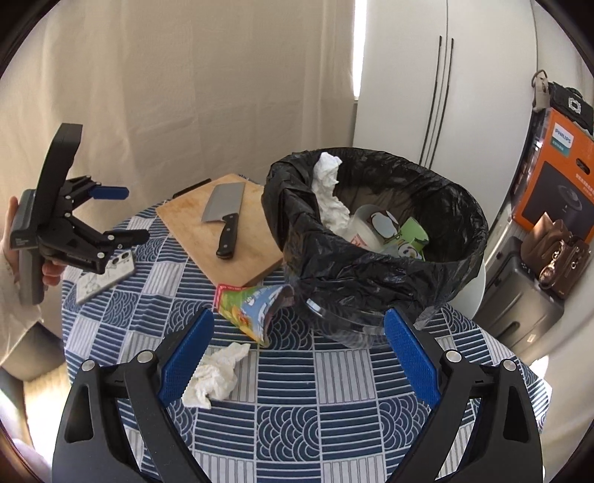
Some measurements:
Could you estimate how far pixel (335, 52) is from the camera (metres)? 0.832 metres
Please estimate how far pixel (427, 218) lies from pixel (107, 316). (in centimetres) 55.7 centimetres
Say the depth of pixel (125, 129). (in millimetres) 480 millimetres
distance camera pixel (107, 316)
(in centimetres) 28.3 centimetres
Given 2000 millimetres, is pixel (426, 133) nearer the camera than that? Yes
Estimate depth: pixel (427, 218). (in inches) 12.2 inches
